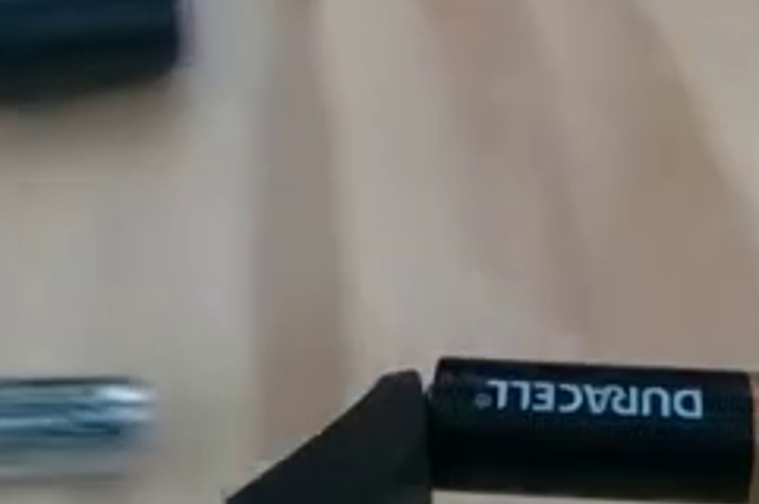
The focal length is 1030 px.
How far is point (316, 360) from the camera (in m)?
0.172
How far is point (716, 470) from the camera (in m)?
0.100
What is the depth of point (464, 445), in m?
0.101
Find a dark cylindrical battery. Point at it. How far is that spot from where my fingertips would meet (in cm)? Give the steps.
Where the fingertips would meet: at (632, 426), depth ≈ 10.9 cm
Dark cylindrical battery: at (546, 429), depth ≈ 10.1 cm
Ahead = object depth − fingertip depth = 10.1 − 10.9 = -0.8 cm
Right of the fingertips ≈ -0.9 cm
Down from the fingertips ≈ -0.1 cm
Straight-line distance = √(ahead² + right² + down²) = √((-0.8)² + (-0.9)² + (-0.1)²) = 1.2 cm
